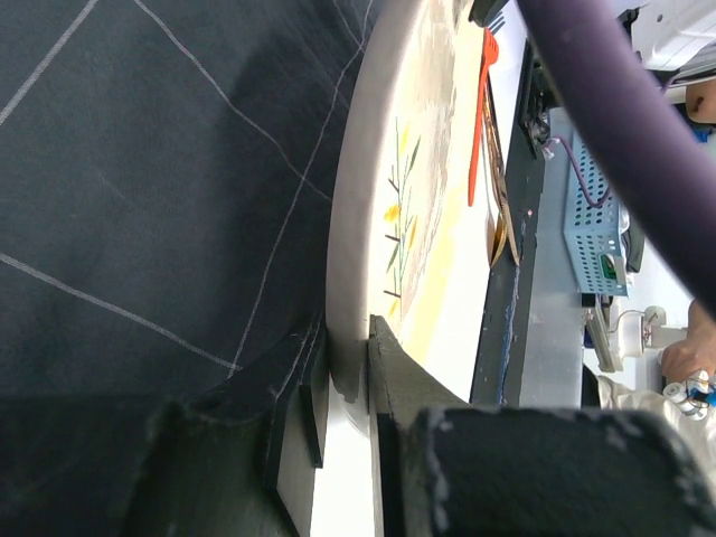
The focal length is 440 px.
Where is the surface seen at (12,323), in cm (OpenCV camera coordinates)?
(-8.6, 1.2, 10.6)

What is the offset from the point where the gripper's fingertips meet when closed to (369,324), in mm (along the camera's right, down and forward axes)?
(7, -1, -25)

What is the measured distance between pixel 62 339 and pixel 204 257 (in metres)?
0.05

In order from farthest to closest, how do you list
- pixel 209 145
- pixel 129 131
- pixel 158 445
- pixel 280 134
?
pixel 280 134 > pixel 209 145 > pixel 129 131 > pixel 158 445

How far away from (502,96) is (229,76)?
1.211 feet

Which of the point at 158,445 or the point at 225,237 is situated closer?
the point at 158,445

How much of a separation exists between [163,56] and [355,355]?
0.374 ft

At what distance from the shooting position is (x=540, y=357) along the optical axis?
0.57m

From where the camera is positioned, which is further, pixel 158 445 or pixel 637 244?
pixel 637 244

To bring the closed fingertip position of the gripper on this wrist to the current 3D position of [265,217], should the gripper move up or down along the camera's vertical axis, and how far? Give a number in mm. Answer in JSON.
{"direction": "up", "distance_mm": 38}

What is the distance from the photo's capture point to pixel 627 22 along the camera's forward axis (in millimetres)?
447

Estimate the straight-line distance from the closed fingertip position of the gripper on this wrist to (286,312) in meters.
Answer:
0.04

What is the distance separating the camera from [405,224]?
0.17 m

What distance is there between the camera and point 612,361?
1.07 meters

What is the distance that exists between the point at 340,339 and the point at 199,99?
99 mm

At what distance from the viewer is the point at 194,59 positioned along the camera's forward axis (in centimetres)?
15.0

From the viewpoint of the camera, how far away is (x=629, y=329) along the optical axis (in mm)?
1050

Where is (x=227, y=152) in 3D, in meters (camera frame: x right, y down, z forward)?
(-0.050, -0.044, 0.161)

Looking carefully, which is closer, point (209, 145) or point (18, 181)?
point (18, 181)

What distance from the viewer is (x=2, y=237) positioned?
0.345 ft

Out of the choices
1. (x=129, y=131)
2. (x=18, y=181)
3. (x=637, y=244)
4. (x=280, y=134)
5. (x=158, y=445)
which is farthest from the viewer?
(x=637, y=244)

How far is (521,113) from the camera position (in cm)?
51.2

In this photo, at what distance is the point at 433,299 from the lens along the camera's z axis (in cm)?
29.1

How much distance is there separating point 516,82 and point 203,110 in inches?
17.58

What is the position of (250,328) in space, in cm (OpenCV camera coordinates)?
(-4.3, 2.1, 16.7)

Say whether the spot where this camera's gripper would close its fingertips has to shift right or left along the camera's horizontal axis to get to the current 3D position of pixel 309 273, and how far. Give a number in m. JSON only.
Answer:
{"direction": "left", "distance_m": 0.019}

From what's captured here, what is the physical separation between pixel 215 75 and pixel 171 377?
4.21 inches
